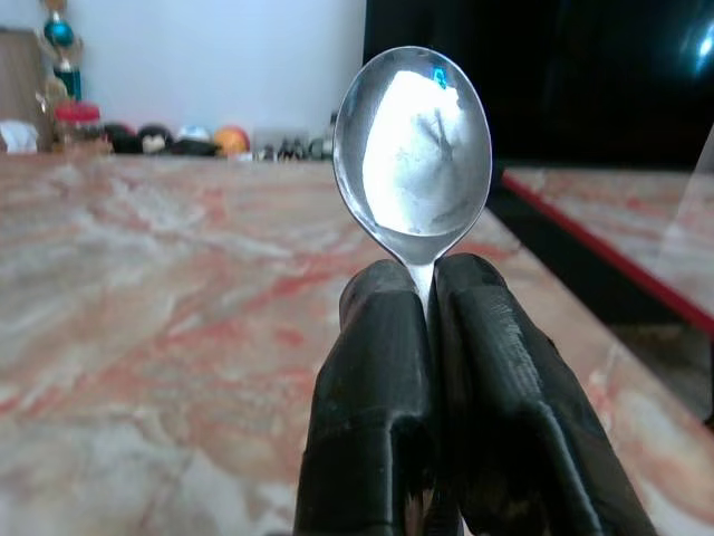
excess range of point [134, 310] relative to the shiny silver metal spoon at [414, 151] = 25.0 centimetres
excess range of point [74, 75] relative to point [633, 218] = 56.1 centimetres
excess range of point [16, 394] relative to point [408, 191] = 16.1 centimetres
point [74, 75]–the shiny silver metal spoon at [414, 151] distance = 146.9 centimetres
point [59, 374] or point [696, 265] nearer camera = Point [59, 374]
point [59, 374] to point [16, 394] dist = 2.4 centimetres
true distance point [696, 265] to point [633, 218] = 17.0 centimetres
